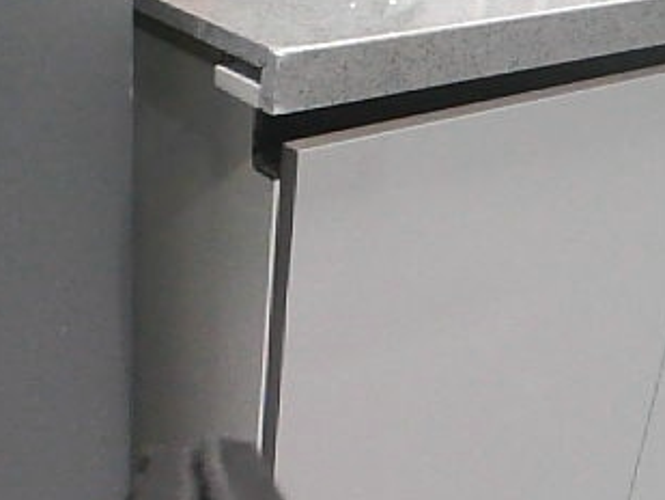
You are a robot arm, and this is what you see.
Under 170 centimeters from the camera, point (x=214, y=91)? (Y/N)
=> Y.
